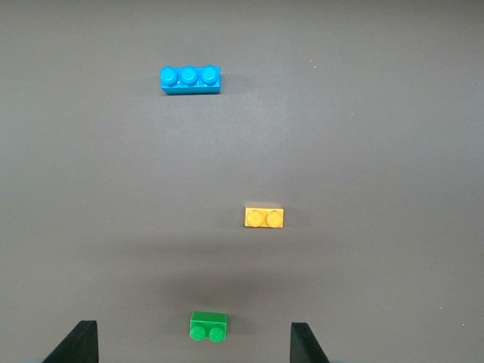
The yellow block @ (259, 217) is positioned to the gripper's right.
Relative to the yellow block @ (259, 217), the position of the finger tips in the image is lower.
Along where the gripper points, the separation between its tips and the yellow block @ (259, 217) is 37.2 centimeters.
